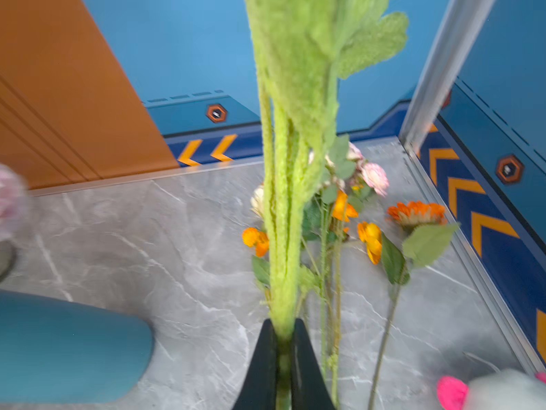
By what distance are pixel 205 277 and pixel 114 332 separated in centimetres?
14.3

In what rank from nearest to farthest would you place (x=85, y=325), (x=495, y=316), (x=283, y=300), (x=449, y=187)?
(x=283, y=300)
(x=85, y=325)
(x=495, y=316)
(x=449, y=187)

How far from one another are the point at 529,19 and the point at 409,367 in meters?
0.47

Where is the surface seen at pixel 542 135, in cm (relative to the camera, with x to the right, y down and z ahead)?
(36.7, -8.9, 29.3)

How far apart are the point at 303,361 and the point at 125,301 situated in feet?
1.47

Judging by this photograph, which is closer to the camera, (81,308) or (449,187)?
(81,308)

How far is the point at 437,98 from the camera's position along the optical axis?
45.9cm

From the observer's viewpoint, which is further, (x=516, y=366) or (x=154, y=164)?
(x=154, y=164)

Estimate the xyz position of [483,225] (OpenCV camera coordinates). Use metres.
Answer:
(0.386, 0.035, 0.405)

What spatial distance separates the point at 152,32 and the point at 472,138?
0.58 metres

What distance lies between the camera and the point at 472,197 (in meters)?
0.42

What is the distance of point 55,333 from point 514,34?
662 millimetres

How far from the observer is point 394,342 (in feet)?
1.09

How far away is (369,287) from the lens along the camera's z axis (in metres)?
0.38

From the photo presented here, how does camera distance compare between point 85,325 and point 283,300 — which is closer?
point 283,300

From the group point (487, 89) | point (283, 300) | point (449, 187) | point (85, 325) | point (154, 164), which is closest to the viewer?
point (283, 300)

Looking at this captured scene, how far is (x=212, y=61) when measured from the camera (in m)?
0.42

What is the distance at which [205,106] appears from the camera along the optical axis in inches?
19.01

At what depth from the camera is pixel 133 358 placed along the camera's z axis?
0.33m

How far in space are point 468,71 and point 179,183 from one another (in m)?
0.62

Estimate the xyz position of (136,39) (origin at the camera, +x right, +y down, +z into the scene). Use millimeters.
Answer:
(-221, -254, 380)

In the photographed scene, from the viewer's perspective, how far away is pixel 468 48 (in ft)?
1.25

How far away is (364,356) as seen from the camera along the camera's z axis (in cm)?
32.8
